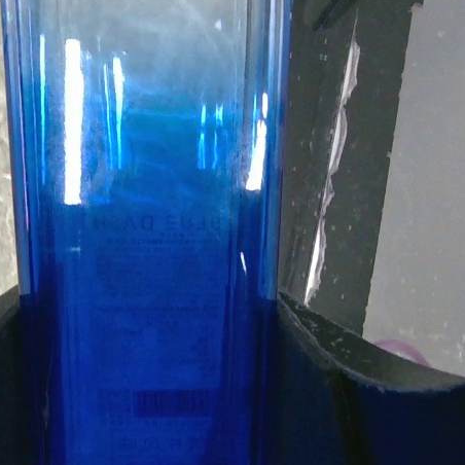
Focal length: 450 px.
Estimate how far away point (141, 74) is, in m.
0.105
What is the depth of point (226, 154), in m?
0.109
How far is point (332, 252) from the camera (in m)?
0.389
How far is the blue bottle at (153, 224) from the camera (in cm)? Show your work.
Real size ≈ 6.5 cm
Edge pixels: (15, 224), (278, 224)
Size in the image = 278 − 15 = 263 px
Depth = focal length × real size ÷ size in the image = 450 × 6.5 ÷ 263 = 11.1 cm
